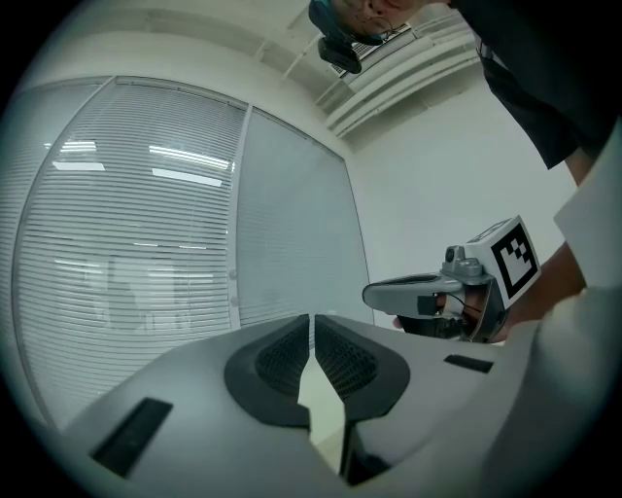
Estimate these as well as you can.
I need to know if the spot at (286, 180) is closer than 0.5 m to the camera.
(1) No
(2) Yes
(1) No
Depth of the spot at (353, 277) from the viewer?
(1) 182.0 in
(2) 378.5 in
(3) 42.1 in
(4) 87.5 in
(3) 42.1 in
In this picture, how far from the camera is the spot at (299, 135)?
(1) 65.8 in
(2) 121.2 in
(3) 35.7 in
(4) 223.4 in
(3) 35.7 in
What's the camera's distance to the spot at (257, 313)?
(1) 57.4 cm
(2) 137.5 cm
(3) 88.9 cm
(1) 57.4 cm
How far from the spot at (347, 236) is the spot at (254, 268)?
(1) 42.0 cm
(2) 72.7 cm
(2) 72.7 cm
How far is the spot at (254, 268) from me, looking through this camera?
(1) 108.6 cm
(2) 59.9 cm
(2) 59.9 cm
